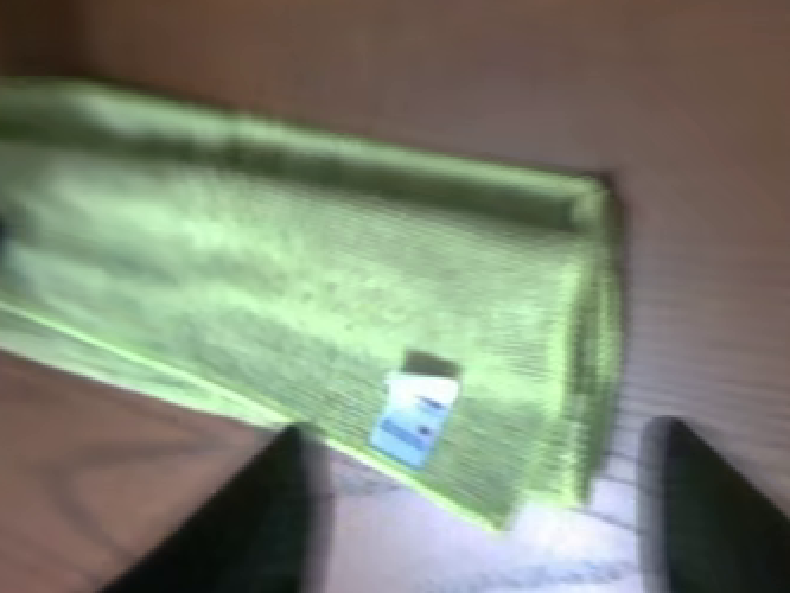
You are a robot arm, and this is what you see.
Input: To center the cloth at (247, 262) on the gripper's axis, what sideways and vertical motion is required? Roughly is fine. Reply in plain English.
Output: It's 9 centimeters to the left and 7 centimeters down.
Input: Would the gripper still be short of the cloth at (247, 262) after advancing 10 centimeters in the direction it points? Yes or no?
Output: Yes
